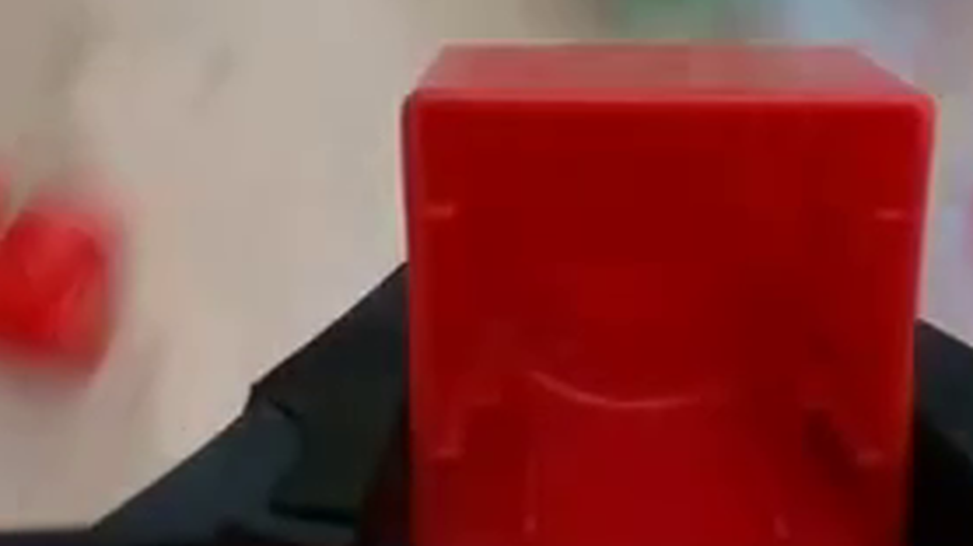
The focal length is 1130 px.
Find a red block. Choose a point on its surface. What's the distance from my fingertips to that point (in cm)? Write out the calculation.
Where the fingertips would meet: pixel (634, 304), depth ≈ 10.9 cm
Red block: pixel (666, 194), depth ≈ 7.2 cm
Forward = object depth - fingertip depth = 7.2 - 10.9 = -3.7 cm
Right of the fingertips ≈ -0.1 cm
Down from the fingertips ≈ -1.3 cm
Straight-line distance = √(forward² + right² + down²) = √((-3.7)² + (-0.1)² + (-1.3)²) = 3.9 cm
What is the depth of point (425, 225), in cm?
7.3
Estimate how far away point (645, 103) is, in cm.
7.1
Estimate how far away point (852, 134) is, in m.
0.071
